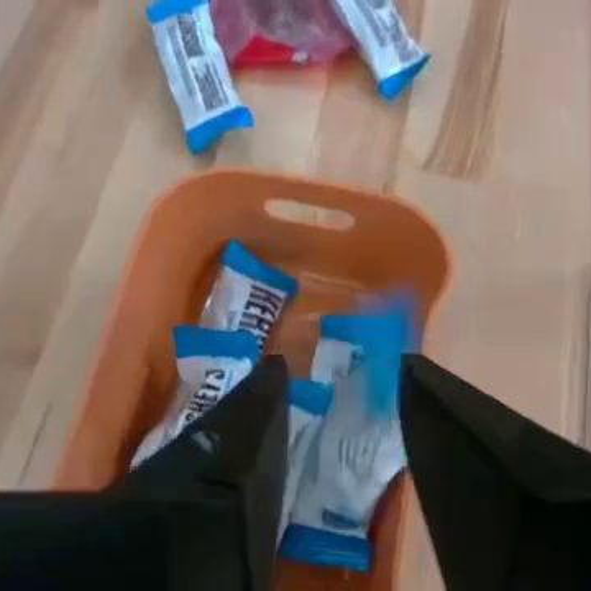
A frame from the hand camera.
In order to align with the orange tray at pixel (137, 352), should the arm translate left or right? left
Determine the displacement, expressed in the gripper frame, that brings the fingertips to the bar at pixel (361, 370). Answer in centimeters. right: 1.0 centimetres, then down: 4.0 centimetres, then forward: 7.9 centimetres
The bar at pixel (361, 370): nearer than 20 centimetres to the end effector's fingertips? yes
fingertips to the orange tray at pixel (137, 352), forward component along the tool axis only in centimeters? 6.5 centimetres
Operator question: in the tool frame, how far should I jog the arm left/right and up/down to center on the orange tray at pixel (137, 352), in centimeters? left: 6.8 centimetres, then down: 2.6 centimetres
